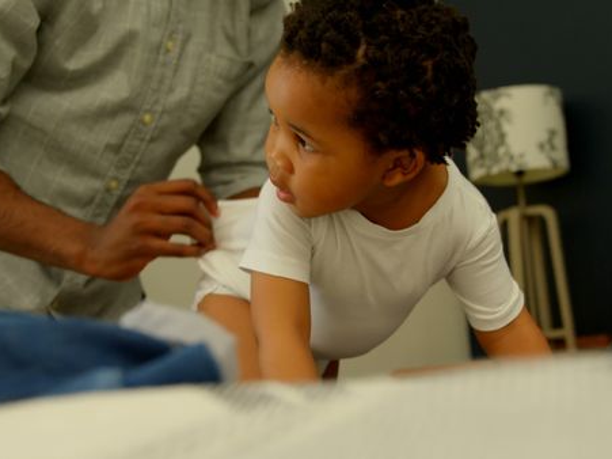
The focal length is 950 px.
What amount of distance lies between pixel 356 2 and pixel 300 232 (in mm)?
274

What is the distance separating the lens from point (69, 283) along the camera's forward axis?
154 centimetres

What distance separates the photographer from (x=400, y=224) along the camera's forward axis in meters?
1.17

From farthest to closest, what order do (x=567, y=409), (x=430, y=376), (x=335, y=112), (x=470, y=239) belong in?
(x=470, y=239) > (x=335, y=112) > (x=430, y=376) > (x=567, y=409)

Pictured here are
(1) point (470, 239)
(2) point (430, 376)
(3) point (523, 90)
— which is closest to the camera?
(2) point (430, 376)

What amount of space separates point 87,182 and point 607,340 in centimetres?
191

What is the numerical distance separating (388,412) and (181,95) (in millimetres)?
1327

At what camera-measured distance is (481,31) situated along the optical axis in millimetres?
3348

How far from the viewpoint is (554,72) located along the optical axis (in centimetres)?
317

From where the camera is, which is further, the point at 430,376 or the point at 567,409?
the point at 430,376

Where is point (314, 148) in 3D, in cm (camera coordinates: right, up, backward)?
(1, 9, -102)

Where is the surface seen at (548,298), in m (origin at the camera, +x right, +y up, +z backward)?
(0.83, -0.23, -3.21)

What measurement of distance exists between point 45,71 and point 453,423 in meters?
1.35

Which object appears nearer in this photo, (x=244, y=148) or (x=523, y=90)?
(x=244, y=148)

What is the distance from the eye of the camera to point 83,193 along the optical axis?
61.7 inches

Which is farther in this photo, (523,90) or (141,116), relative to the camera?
(523,90)

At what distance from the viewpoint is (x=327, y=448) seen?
0.27 m

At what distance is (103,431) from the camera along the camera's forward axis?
0.28m

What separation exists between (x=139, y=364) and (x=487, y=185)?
3042 mm

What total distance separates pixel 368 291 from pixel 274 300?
16 centimetres

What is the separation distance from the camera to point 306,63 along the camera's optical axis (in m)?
1.02

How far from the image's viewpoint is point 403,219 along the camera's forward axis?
1168mm

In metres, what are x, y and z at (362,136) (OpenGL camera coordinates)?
(0.06, 0.10, -1.03)
